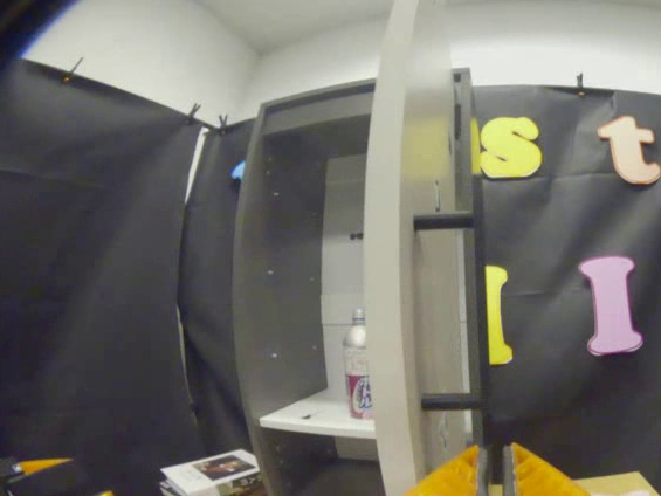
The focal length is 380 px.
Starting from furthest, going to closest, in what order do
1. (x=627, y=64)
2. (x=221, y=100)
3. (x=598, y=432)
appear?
(x=221, y=100) > (x=627, y=64) > (x=598, y=432)

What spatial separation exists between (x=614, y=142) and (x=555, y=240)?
41.4 centimetres

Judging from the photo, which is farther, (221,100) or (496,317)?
(221,100)

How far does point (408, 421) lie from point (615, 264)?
91.0cm

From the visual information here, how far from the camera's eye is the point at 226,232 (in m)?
1.135

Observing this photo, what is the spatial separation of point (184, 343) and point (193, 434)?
1.024 feet

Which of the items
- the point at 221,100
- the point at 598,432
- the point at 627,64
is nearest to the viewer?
the point at 598,432

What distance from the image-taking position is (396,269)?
0.139 metres

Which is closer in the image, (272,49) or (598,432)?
(598,432)

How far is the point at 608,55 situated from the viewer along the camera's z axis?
1013mm

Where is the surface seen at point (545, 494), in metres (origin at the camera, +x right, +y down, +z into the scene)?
(0.058, 0.087, 0.078)

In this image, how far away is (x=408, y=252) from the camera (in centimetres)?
15.5

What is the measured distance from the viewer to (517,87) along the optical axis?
1029 mm

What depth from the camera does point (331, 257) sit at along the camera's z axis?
0.787 meters

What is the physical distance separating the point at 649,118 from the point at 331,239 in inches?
40.61

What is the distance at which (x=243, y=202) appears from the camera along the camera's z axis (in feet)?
1.965

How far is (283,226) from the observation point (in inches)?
27.15

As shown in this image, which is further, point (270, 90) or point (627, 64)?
point (270, 90)

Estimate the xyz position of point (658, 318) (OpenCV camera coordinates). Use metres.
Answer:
(0.799, 0.183, 0.655)

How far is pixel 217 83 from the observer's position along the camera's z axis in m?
1.741

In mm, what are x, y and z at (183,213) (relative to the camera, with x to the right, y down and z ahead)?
(-501, -140, 1182)

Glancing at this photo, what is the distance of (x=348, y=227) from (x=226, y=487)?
0.691 m

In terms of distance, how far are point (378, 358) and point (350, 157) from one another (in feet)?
2.388
